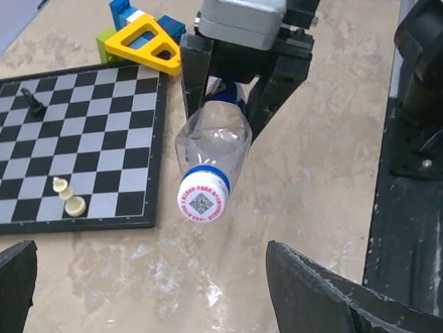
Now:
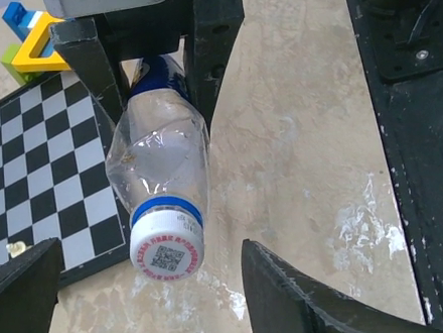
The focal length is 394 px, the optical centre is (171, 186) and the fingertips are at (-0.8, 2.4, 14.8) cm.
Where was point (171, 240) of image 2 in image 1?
[209, 192]
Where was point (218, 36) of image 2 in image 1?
[285, 84]
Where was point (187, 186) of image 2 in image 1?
[228, 169]
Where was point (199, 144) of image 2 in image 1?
[243, 150]
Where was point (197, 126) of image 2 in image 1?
[246, 137]
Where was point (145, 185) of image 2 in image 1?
[199, 157]
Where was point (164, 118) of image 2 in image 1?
[227, 122]
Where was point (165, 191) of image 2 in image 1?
[213, 164]
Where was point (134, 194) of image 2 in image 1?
[191, 159]
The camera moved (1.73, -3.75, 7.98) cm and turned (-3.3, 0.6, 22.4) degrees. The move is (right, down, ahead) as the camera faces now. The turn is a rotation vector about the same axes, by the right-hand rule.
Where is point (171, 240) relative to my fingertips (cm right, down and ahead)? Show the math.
Same point in image 1: (209, 192)
Lens distortion: small
Without the rotation = (209, 192) rotated by (3.3, -0.6, -22.4) degrees = (200, 156)
Shift in y = 156 - 240 = -84 px
Pixels from centre = 156 - 186 = -30 px
Depth = (focal length * move down - pixels from centre * move ahead) / shift = (394 * (-3.75) - (-30) * 7.98) / (-84) = (-1477.5 - (-239.4)) / (-84) = -1238.1 / (-84) = 14.7 cm
Right of the camera = (x - centre x) * depth / focal length = (171 - 171) * 14.7 / 394 = 0.0 cm
Down from the camera = (y - centre y) * depth / focal length = (240 - 186) * 14.7 / 394 = 2.0 cm
From the fingertips = (right, down, depth) - fingertips = (0.0, 2.0, 14.7) - (-0.8, 2.4, 14.8) = (0.8, -0.4, -0.1) cm
Is that point where the fingertips would close? yes
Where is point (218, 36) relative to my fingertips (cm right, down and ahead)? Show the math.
Same point in image 1: (285, 84)
Lens distortion: small
Without the rotation = (285, 84) rotated by (3.3, -0.6, -22.4) degrees = (230, 24)
Shift in x = 230 - 218 = 12 px
Pixels from centre = 230 - 171 = 59 px
Depth = (focal length * move right - pixels from centre * move ahead) / shift = (394 * 1.73 - 59 * 7.98) / 12 = (681.62 - 470.82) / 12 = 210.8 / 12 = 17.6 cm
Right of the camera = (x - centre x) * depth / focal length = (218 - 171) * 17.6 / 394 = 2.1 cm
Down from the camera = (y - centre y) * depth / focal length = (36 - 186) * 17.6 / 394 = -6.7 cm
From the fingertips = (right, down, depth) - fingertips = (2.1, -6.7, 17.6) - (-0.8, 2.4, 14.8) = (2.9, -9.1, 2.8) cm
Is that point where the fingertips would close? no
